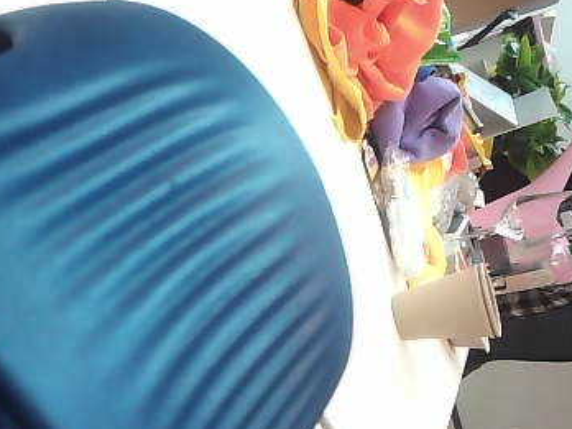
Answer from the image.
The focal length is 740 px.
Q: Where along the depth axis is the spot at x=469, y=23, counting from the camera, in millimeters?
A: around 1368mm
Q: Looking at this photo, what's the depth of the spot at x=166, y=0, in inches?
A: around 16.9in
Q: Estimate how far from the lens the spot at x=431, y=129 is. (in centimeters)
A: around 94.7cm
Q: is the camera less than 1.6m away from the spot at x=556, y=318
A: no
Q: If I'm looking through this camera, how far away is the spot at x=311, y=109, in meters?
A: around 0.687m
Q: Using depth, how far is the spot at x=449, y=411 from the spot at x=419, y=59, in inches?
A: around 17.5in
